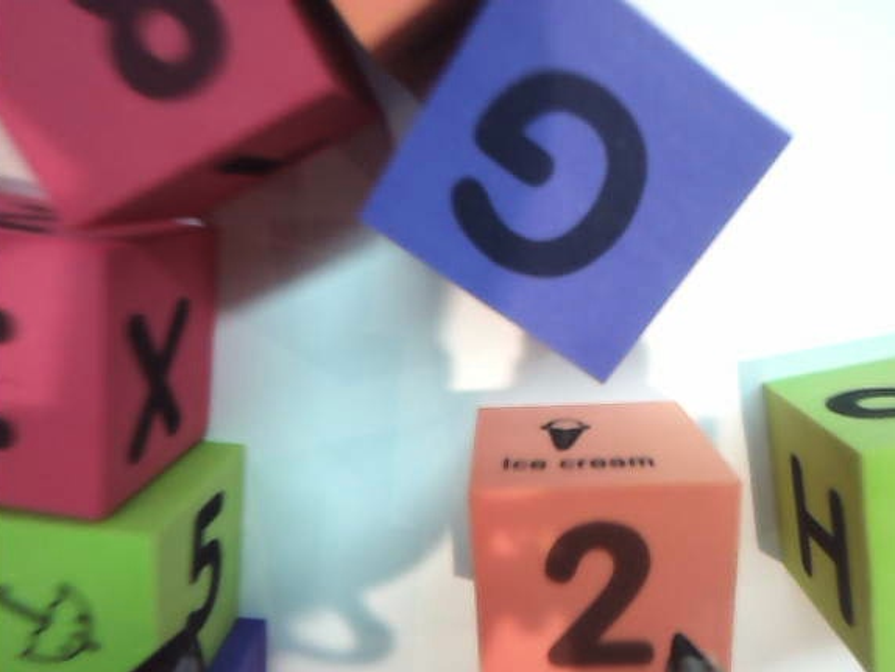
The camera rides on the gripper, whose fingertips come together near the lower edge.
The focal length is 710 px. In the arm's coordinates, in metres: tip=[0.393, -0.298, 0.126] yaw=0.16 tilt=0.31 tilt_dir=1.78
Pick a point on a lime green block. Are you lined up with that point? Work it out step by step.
Lime green block: at (878, 445)
Where the gripper would land: (455, 540)
Offset right in the image ≈ 0.076 m
Offset up in the image ≈ 0.020 m
Image right, in the arm's axes = (cos(yaw), sin(yaw)) = (cos(0.16), sin(0.16)) = (0.987, 0.159)
Image up, in the arm's axes = (-sin(yaw), cos(yaw)) = (-0.159, 0.987)
Move = offset right · image right + offset up · image up = 0.076 · (0.987, 0.159) + 0.020 · (-0.159, 0.987) = (0.072, 0.032) m
Goal = tip + move = (0.393, -0.298) + (0.072, 0.032) = (0.465, -0.266) m
Distance to move = √(0.072² + 0.032²) = 0.079 m
Lined up (within 0.02 m)? 0.079 ≥ 0.02, so no
